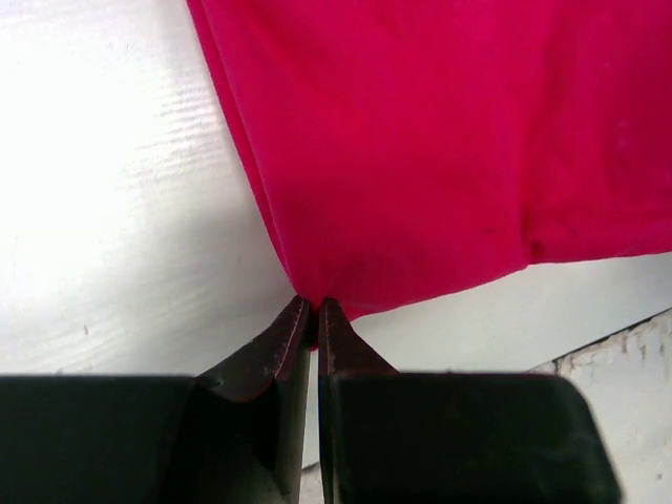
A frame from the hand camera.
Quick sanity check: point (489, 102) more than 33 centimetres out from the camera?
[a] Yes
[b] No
b
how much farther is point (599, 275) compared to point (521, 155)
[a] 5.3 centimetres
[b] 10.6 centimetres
a
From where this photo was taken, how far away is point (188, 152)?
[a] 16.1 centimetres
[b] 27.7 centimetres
a
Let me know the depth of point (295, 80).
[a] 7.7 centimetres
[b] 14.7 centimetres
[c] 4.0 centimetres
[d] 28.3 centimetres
b
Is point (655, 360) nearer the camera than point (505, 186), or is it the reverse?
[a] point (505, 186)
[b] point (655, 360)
a
